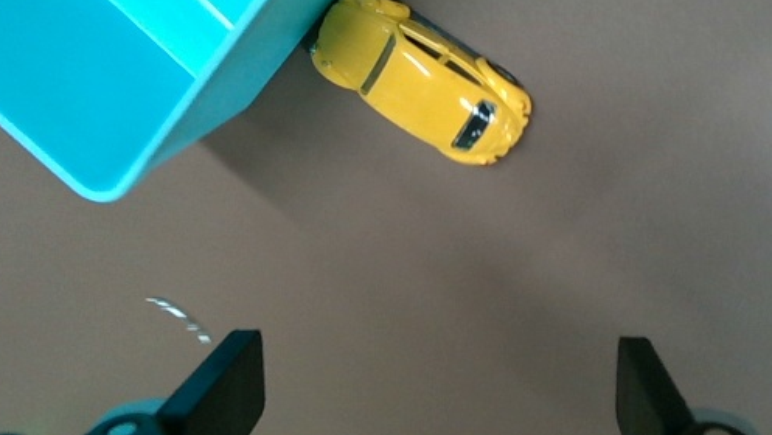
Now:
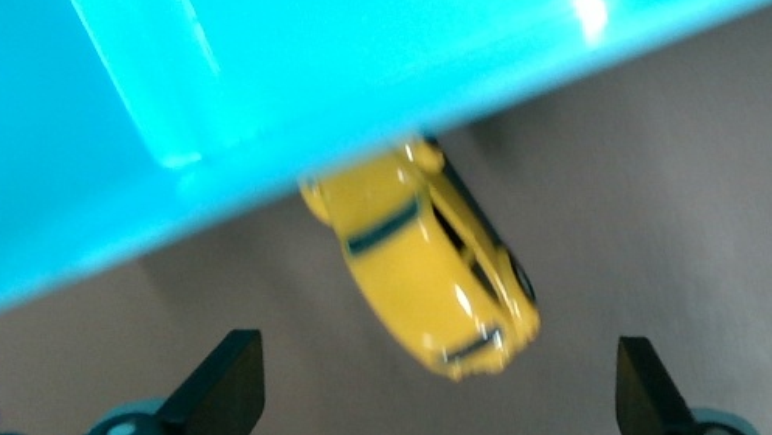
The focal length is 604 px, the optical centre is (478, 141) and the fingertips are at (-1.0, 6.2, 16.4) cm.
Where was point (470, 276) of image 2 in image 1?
[450, 72]
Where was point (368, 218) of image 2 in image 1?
[368, 65]
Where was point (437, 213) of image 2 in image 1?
[409, 39]
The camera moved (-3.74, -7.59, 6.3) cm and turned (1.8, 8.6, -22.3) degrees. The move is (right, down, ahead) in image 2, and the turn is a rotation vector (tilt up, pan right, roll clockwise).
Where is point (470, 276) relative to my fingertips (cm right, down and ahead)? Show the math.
Same point in image 1: (450, 72)
Lens distortion: small
Corrected for the turn = (450, 72) rotated by (-1.8, -8.6, 22.3) degrees = (386, 67)
Disparity in y = 67 - 276 = -209 px
Pixels from centre = 67 - 141 = -74 px
Depth = (focal length · move down - pixels from centre · move ahead) / disparity = (604 · (-7.59) - (-74) · 6.3) / (-209) = (-4584.36 - (-466.2)) / (-209) = -4118.16 / (-209) = 19.7 cm
Right of the camera = (x - centre x) · depth / focal length = (470 - 478) · 19.7 / 604 = -0.3 cm
Down from the camera = (y - centre y) · depth / focal length = (276 - 141) · 19.7 / 604 = 4.4 cm
From the fingertips = (right, down, depth) - fingertips = (-0.3, 4.4, 19.7) - (-1.0, 6.2, 16.4) = (0.7, -1.8, 3.3) cm
If I closed now, would that point be between the fingertips? no
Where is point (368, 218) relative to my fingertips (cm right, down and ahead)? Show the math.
Same point in image 1: (368, 65)
Lens distortion: small
Corrected for the turn = (368, 65) rotated by (-1.8, -8.6, 22.3) degrees = (309, 27)
Disparity in y = 27 - 218 = -191 px
Pixels from centre = 27 - 141 = -114 px
Depth = (focal length · move down - pixels from centre · move ahead) / disparity = (604 · (-7.59) - (-114) · 6.3) / (-191) = (-4584.36 - (-718.2)) / (-191) = -3866.16 / (-191) = 20.2 cm
Right of the camera = (x - centre x) · depth / focal length = (368 - 478) · 20.2 / 604 = -3.7 cm
Down from the camera = (y - centre y) · depth / focal length = (218 - 141) · 20.2 / 604 = 2.6 cm
From the fingertips = (right, down, depth) - fingertips = (-3.7, 2.6, 20.2) - (-1.0, 6.2, 16.4) = (-2.7, -3.6, 3.8) cm
If I closed now, would that point be between the fingertips? no
